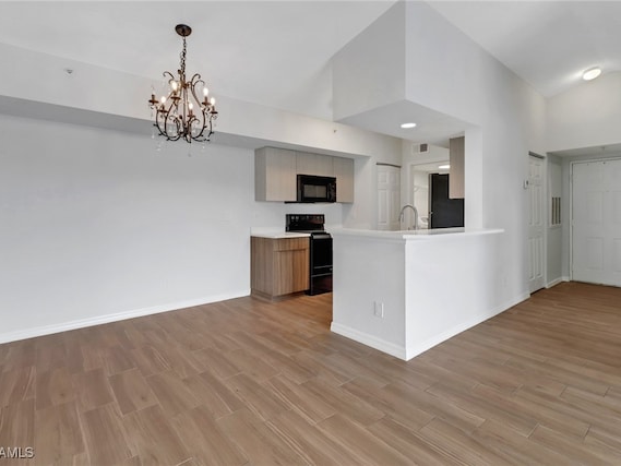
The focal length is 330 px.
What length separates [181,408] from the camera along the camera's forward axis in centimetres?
210

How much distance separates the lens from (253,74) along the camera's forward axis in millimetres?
3651

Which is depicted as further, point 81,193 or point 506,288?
point 506,288

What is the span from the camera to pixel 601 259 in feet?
18.4

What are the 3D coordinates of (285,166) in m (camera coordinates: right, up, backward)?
(-0.37, 0.98, -4.91)

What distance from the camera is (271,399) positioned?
2.19 metres

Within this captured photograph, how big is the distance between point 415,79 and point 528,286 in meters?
3.69

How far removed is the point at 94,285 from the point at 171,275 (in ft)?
2.78

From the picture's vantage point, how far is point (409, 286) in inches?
110

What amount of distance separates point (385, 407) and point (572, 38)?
430 centimetres

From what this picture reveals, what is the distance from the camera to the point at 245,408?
2.09m

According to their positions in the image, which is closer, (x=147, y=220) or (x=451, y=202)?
(x=147, y=220)

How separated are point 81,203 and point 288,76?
2686mm

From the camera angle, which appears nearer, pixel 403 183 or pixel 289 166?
pixel 289 166

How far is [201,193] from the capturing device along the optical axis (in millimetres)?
4488

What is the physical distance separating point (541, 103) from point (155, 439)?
6.30 metres

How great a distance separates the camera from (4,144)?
125 inches

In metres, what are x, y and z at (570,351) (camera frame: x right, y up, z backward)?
(2.27, -1.04, -2.93)

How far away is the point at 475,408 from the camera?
6.86ft

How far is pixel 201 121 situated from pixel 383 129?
2.04m

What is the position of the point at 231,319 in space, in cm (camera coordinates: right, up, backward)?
(-91, -100, -386)

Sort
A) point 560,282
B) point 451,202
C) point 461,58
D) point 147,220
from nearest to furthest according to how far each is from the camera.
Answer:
point 461,58
point 147,220
point 560,282
point 451,202

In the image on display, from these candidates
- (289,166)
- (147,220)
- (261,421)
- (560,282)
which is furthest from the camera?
(560,282)
